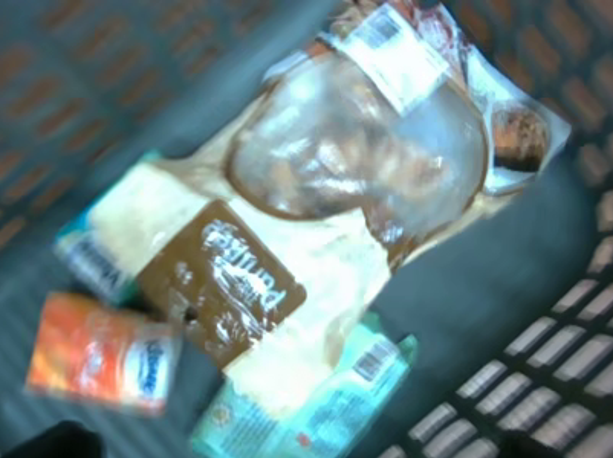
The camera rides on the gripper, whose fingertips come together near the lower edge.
required lateral move for the orange packet near (104, 353): left
the barcode near (379, 356) left or right of hand: right
gripper translation to the pale green packet near (285, 452): left: 0 cm, down: 13 cm and forward: 13 cm
fingers to the barcode near (379, 356) forward along the approach axis: 16 cm
